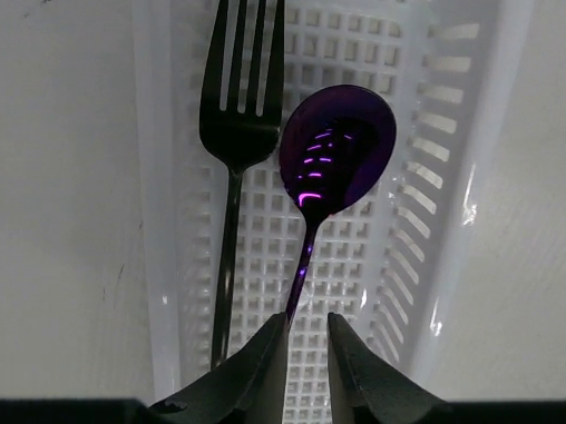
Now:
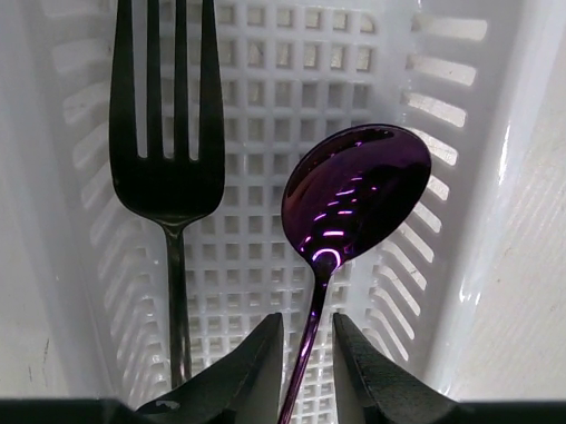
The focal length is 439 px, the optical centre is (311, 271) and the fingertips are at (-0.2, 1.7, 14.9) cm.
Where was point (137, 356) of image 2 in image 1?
[188, 290]
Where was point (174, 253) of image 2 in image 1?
[233, 196]
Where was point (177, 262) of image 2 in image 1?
[234, 205]
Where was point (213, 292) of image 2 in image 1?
[258, 236]
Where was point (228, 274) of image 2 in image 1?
[272, 222]
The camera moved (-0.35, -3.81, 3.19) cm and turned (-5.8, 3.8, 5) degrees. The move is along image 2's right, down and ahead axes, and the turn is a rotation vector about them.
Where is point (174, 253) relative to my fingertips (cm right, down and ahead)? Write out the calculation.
Match in image 1: (233, 196)
Lens distortion: small
With the camera's turn undone = (233, 196) rotated by (5.8, -3.8, -5) degrees = (192, 157)
Parallax in y = 157 - 253 = -96 px
Pixels from centre = 157 - 271 = -114 px
Depth = (focal length * move down - pixels from centre * move ahead) / parallax = (439 * (-3.81) - (-114) * 3.19) / (-96) = (-1672.59 - (-363.66)) / (-96) = -1308.93 / (-96) = 13.6 cm
Right of the camera = (x - centre x) * depth / focal length = (174 - 311) * 13.6 / 439 = -4.2 cm
Down from the camera = (y - centre y) * depth / focal length = (253 - 271) * 13.6 / 439 = -0.6 cm
From the fingertips = (right, down, depth) - fingertips = (-4.2, -0.6, 13.6) - (-0.2, 1.7, 14.9) = (-4.0, -2.3, -1.3) cm
Between the fingers? no
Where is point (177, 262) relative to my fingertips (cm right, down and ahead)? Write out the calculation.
Match in image 1: (234, 205)
Lens distortion: small
With the camera's turn undone = (234, 205) rotated by (5.8, -3.8, -5) degrees = (194, 166)
Parallax in y = 166 - 262 = -96 px
Pixels from centre = 166 - 271 = -105 px
Depth = (focal length * move down - pixels from centre * move ahead) / parallax = (439 * (-3.81) - (-105) * 3.19) / (-96) = (-1672.59 - (-334.95)) / (-96) = -1337.64 / (-96) = 13.9 cm
Right of the camera = (x - centre x) * depth / focal length = (177 - 311) * 13.9 / 439 = -4.2 cm
Down from the camera = (y - centre y) * depth / focal length = (262 - 271) * 13.9 / 439 = -0.3 cm
From the fingertips = (right, down, depth) - fingertips = (-4.2, -0.3, 13.9) - (-0.2, 1.7, 14.9) = (-4.0, -2.0, -1.0) cm
Between the fingers? no
